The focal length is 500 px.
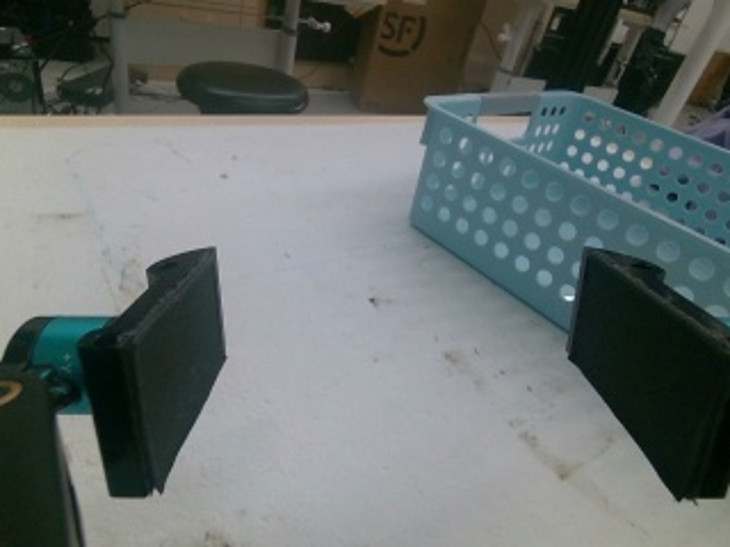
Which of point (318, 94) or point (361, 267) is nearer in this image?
point (361, 267)

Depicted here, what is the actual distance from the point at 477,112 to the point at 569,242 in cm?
12.8

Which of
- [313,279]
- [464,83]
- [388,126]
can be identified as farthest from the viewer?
[464,83]

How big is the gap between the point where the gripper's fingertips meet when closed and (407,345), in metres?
0.13

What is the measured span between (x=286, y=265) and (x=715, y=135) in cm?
43.3

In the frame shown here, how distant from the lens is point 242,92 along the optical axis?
1.12 meters

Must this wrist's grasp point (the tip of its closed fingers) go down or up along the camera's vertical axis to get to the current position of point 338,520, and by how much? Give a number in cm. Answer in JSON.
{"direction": "down", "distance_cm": 7.6}

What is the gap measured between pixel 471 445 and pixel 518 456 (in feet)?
0.07

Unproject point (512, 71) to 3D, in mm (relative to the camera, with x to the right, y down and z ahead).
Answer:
(668, -918, 2258)

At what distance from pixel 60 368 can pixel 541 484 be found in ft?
0.59

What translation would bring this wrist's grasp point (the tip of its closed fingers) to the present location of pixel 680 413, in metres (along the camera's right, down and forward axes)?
(0.041, 0.014, -0.038)

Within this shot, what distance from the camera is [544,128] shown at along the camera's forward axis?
41.8 cm

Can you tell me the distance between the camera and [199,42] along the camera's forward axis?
66.61 inches

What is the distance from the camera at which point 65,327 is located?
74mm

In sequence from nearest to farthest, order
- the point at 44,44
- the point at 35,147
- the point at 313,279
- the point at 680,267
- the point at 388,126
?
the point at 680,267 → the point at 313,279 → the point at 35,147 → the point at 388,126 → the point at 44,44

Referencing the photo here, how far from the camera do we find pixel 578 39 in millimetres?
1719

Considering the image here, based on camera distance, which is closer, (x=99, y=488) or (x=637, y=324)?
(x=637, y=324)

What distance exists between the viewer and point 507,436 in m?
0.21

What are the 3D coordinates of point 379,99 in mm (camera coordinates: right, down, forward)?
(77, -921, 2611)

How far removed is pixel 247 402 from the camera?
0.643 feet

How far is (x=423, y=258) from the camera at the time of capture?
12.34 inches

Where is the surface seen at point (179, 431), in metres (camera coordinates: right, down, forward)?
(-0.030, 0.025, 0.078)

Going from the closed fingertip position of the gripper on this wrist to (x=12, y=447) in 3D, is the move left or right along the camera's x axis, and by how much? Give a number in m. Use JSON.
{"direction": "left", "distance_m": 0.044}

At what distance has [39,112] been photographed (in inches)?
53.93

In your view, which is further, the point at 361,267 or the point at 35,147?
the point at 35,147

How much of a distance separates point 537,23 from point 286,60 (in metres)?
1.28

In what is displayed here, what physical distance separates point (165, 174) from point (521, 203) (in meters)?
0.23
